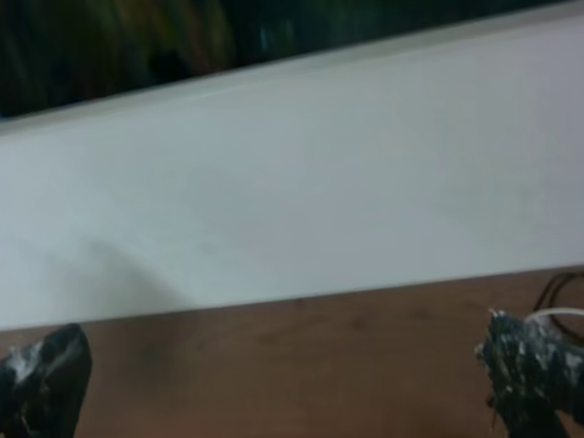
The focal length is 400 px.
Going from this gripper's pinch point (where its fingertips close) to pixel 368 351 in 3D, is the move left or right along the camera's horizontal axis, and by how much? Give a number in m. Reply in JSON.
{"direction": "right", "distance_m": 0.106}

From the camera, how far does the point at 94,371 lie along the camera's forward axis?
0.58m

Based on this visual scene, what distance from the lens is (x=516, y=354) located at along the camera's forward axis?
8.5 centimetres

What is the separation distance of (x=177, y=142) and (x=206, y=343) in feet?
1.03

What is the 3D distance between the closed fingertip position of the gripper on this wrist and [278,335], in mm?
518

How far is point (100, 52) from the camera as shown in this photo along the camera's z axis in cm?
62.2

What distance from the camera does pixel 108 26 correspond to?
1.993 feet

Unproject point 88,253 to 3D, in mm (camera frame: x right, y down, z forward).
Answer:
(-364, 62, 689)

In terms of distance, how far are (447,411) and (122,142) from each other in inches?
22.68

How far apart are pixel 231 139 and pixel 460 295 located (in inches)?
16.67

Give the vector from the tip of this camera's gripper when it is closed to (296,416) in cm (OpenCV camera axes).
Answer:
(0.9, 19.2, 35.7)

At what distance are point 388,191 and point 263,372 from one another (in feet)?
1.06

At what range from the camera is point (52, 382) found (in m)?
0.08

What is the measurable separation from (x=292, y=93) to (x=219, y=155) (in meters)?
0.15

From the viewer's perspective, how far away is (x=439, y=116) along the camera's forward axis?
0.57 meters

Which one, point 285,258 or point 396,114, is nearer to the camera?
point 396,114

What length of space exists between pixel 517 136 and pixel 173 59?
21.02 inches

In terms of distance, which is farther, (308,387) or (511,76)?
(511,76)

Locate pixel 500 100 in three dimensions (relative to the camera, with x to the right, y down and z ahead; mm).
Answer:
(292, -167, 562)

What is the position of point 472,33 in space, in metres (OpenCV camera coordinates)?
(0.247, -0.254, 0.546)

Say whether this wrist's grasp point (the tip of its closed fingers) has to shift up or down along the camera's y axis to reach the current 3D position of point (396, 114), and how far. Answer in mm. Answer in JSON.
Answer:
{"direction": "up", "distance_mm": 185}

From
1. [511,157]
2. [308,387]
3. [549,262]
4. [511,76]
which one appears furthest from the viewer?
[549,262]

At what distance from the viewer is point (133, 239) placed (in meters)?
0.67

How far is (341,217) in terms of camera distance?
635 mm

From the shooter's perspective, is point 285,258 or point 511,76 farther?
point 285,258

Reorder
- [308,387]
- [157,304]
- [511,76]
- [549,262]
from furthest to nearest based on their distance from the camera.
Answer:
[157,304] → [549,262] → [511,76] → [308,387]

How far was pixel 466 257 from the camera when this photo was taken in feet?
2.12
